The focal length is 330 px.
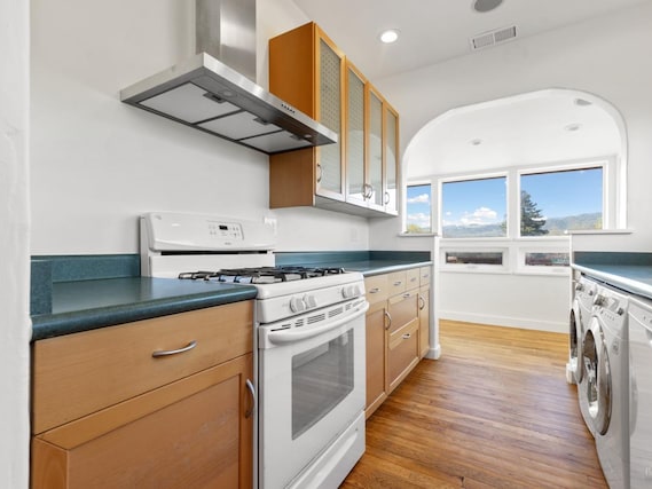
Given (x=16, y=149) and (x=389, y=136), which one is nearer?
(x=16, y=149)

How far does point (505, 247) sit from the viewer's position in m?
4.56

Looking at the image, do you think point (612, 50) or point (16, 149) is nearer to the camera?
point (16, 149)

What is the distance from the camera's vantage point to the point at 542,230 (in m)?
4.48

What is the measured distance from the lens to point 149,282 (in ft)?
3.74

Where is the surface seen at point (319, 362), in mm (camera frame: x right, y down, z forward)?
(-29, 465, 1299)

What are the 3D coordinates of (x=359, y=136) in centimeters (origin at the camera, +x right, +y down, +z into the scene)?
(24, -79, 243)

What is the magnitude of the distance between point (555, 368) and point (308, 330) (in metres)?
2.71

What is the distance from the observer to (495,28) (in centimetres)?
255

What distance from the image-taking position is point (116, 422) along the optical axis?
2.26 feet

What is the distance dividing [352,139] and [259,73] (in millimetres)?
744

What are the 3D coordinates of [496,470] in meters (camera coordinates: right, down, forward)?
(0.79, 1.05, 1.55)

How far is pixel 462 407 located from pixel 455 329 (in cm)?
217

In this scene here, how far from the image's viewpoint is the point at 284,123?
1.57m

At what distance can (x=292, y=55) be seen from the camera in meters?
1.98

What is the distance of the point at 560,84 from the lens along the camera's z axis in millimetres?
2577

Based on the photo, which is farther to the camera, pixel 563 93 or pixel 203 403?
pixel 563 93

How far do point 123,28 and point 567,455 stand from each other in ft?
9.16

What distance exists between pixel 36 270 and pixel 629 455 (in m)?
1.71

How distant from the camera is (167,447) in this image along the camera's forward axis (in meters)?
0.80

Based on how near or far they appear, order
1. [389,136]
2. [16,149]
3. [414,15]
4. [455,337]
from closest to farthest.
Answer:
[16,149] → [414,15] → [389,136] → [455,337]

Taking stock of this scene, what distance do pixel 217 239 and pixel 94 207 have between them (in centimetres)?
51

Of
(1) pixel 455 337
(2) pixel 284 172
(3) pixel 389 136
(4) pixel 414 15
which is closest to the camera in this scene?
(2) pixel 284 172
